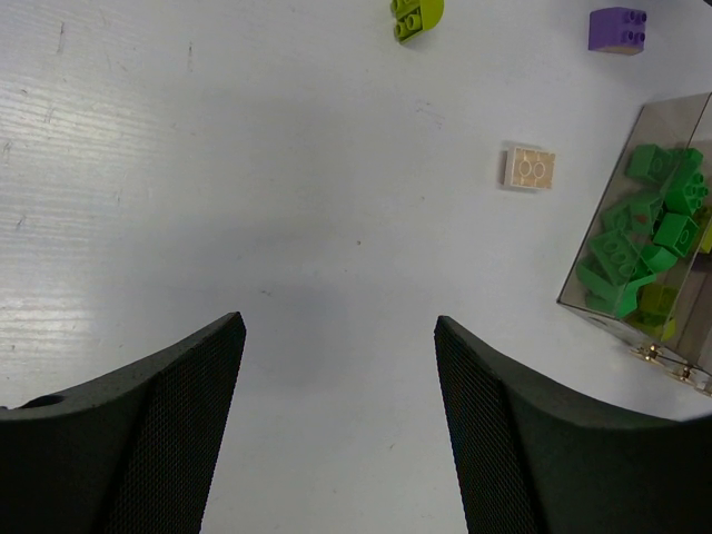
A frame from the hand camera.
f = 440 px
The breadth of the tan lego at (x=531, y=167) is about 3.2 cm.
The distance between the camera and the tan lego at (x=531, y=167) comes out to 35.4 cm.
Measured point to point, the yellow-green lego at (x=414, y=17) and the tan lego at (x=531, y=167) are 15.2 cm apart.
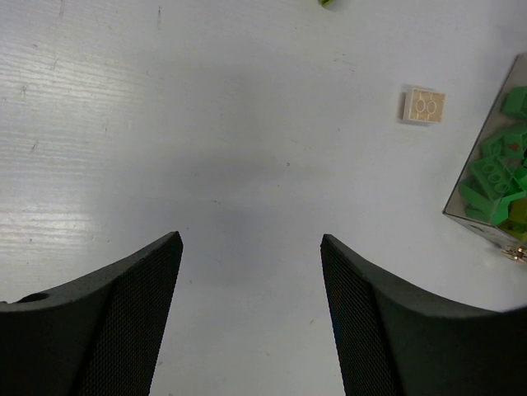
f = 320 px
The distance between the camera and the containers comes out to 39.0 cm.
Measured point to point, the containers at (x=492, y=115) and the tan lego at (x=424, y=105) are 12.9 cm apart.
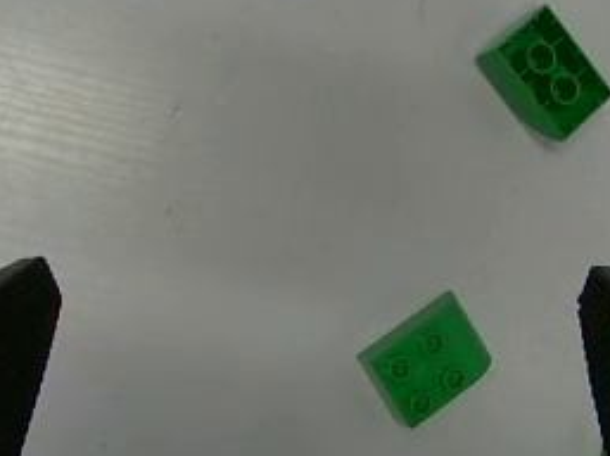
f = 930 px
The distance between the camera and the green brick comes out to 35.6 cm.
